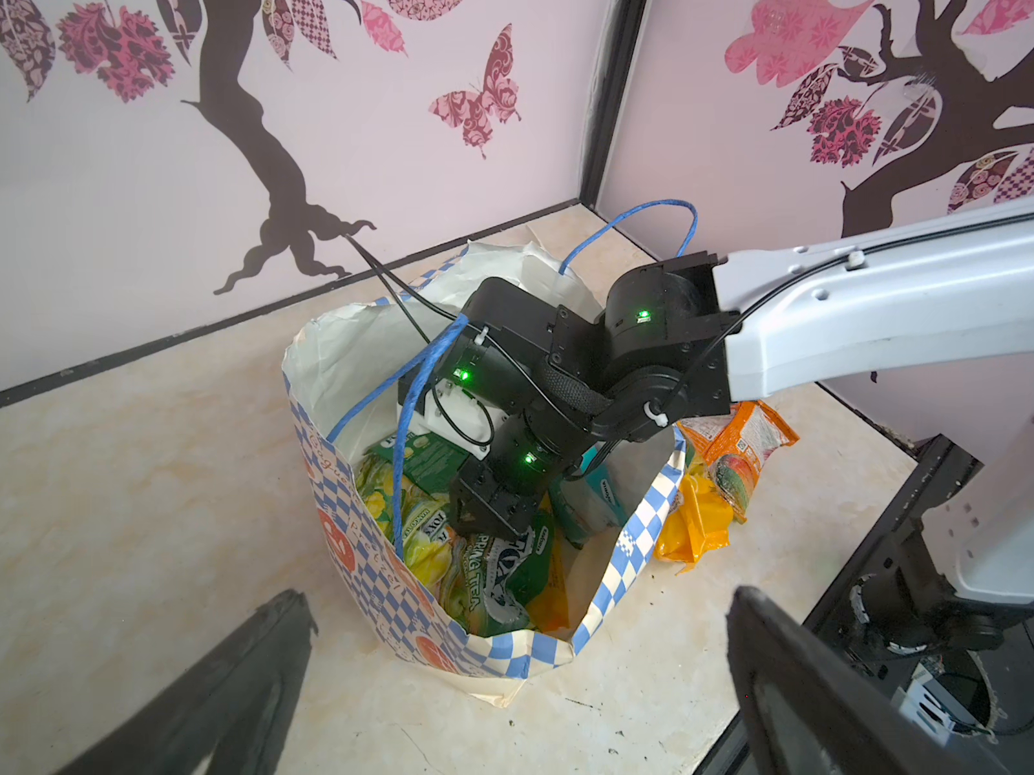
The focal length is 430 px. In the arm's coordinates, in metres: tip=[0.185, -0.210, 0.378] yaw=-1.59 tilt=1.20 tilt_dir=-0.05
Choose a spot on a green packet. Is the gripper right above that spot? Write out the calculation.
Green packet: pixel (500, 571)
Going straight down, the gripper lands at: (473, 746)
Offset right in the image ≈ 0.014 m
Offset up in the image ≈ 0.095 m
Image right, in the arm's axes = (cos(yaw), sin(yaw)) = (cos(-1.59), sin(-1.59)) = (-0.019, -1.000)
Image up, in the arm's axes = (-sin(yaw), cos(yaw)) = (1.000, -0.019)
Move = offset right · image right + offset up · image up = 0.014 · (-0.019, -1.000) + 0.095 · (1.000, -0.019) = (0.095, -0.016) m
Goal = tip + move = (0.185, -0.210) + (0.095, -0.016) = (0.280, -0.226) m
Length of the move = √(0.095² + (-0.016)²) = 0.096 m
Lined up (within 0.02 m)? 0.096 ≥ 0.02, so no
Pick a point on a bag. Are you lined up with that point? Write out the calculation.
Bag: pixel (358, 343)
Going straight down, the gripper lands at: (473, 746)
Offset right in the image ≈ -0.104 m
Offset up in the image ≈ 0.214 m
Image right, in the arm's axes = (cos(yaw), sin(yaw)) = (cos(-1.59), sin(-1.59)) = (-0.019, -1.000)
Image up, in the arm's axes = (-sin(yaw), cos(yaw)) = (1.000, -0.019)
Move = offset right · image right + offset up · image up = -0.104 · (-0.019, -1.000) + 0.214 · (1.000, -0.019) = (0.216, 0.100) m
Goal = tip + move = (0.185, -0.210) + (0.216, 0.100) = (0.401, -0.110) m
Length of the move = √(0.216² + 0.100²) = 0.238 m
Lined up (within 0.02 m)? 0.238 ≥ 0.02, so no
